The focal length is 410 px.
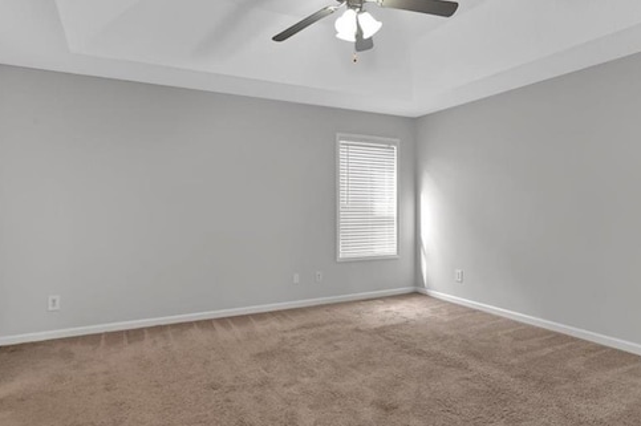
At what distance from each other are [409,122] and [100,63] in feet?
13.5

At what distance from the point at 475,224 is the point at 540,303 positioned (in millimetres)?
1141

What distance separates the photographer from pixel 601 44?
3499 mm

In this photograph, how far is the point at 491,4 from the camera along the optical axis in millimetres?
3423

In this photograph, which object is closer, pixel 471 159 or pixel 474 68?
pixel 474 68

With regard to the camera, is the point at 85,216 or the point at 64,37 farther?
the point at 85,216

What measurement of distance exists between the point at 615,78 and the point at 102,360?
516 centimetres

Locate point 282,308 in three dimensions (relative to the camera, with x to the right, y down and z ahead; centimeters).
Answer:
(-48, 117, 496)

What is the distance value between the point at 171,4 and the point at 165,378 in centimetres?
291

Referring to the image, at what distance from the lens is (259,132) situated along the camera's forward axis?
4.81 m

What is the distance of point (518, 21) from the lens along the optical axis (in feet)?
11.3

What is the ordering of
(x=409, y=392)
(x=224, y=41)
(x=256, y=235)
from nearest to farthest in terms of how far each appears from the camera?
(x=409, y=392)
(x=224, y=41)
(x=256, y=235)

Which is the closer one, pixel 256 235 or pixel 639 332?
pixel 639 332

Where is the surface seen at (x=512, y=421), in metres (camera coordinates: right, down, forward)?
(1.16, 1.26, 2.54)

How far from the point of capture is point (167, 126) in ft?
14.0

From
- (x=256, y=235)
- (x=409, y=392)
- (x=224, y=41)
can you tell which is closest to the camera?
(x=409, y=392)

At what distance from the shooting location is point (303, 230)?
5.11m

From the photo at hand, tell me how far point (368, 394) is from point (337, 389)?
217 millimetres

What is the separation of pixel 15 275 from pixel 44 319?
1.63 feet

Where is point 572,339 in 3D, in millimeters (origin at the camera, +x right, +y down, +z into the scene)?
(2428, 1218, 4081)

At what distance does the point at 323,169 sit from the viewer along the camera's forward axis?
5257mm

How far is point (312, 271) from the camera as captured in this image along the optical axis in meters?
5.19

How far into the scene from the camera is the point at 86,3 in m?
2.84
